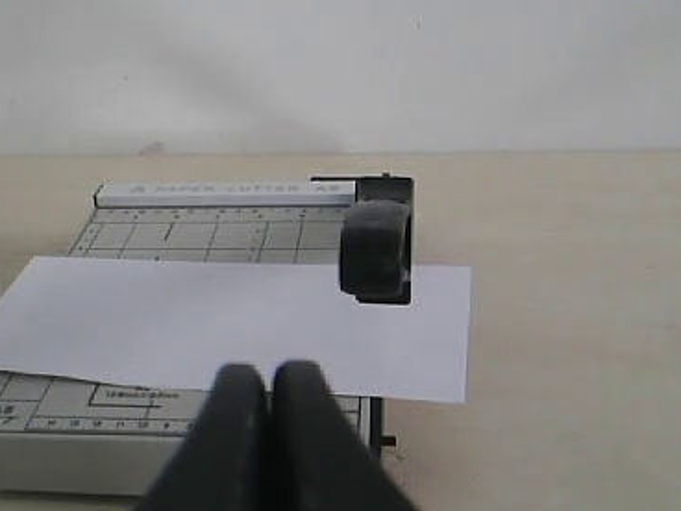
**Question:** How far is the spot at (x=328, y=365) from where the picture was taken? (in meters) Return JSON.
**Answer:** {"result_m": 0.42}

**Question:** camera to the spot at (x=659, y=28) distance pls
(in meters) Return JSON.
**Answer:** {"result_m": 0.64}

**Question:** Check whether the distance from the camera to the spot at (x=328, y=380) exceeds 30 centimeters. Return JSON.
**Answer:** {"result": true}

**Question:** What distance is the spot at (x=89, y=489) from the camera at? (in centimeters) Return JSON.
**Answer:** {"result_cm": 40}

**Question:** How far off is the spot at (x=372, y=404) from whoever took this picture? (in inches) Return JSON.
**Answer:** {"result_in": 16}

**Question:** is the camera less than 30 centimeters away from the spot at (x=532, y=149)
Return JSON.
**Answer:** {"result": false}

